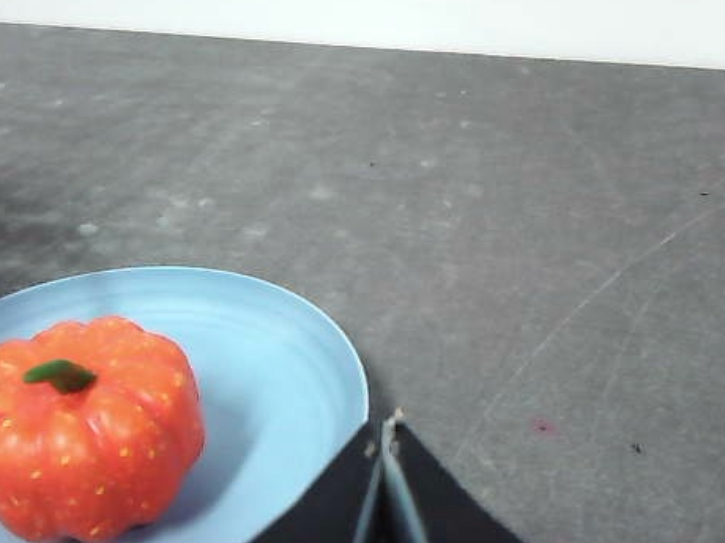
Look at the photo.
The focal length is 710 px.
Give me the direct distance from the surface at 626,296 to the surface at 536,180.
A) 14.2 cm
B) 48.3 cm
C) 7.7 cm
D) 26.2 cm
A

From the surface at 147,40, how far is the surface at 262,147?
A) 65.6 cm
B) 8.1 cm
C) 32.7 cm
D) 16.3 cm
C

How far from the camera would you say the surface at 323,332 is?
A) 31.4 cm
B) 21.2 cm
A

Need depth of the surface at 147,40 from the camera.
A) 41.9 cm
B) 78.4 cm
B

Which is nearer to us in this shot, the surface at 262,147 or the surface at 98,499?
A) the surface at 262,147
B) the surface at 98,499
B

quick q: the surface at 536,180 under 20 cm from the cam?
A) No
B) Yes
A

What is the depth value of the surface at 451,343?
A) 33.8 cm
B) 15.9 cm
A

